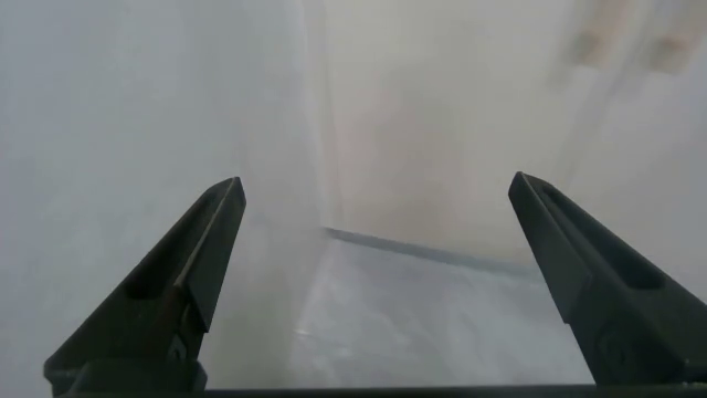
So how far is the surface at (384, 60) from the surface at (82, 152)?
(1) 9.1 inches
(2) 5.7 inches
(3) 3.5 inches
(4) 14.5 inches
(4)

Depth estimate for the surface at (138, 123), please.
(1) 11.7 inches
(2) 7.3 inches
(1)

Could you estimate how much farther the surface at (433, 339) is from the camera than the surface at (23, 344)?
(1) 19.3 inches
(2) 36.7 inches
(1)

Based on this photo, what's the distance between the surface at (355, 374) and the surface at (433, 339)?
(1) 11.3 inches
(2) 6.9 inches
(2)

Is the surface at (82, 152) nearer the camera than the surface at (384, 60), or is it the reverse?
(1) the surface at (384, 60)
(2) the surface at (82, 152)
(2)

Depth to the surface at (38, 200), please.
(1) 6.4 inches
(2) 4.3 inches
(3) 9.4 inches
(3)

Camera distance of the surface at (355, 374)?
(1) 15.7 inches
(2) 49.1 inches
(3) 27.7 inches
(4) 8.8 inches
(3)

